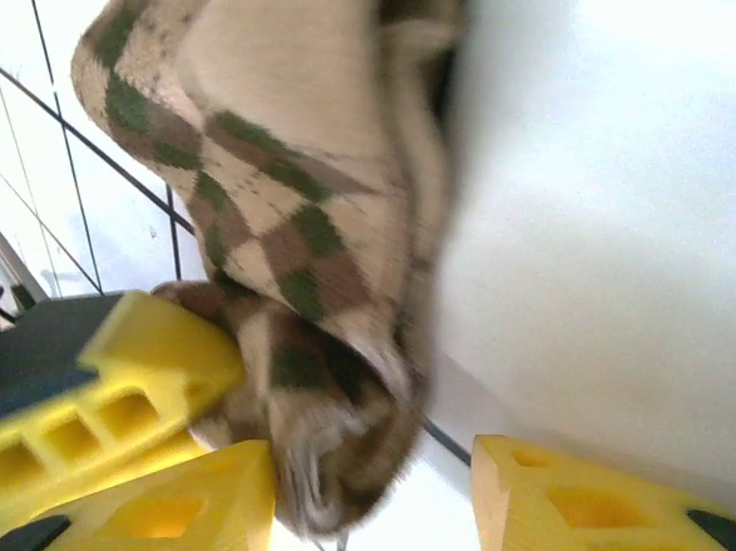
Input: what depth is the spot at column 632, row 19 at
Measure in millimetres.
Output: The distance between the lens and the spot at column 632, row 19 is 58 mm.
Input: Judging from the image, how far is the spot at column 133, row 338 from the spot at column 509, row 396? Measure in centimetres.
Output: The segment joining the spot at column 133, row 338 and the spot at column 509, row 396 has a length of 8.3 cm.
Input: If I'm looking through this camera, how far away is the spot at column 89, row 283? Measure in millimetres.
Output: Measured from the camera, the spot at column 89, row 283 is 294 mm away.
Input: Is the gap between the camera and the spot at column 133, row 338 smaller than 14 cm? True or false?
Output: True
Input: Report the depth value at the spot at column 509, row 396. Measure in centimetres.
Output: The camera is separated from the spot at column 509, row 396 by 9.2 cm.
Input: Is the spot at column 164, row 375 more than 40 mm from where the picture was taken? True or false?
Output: True
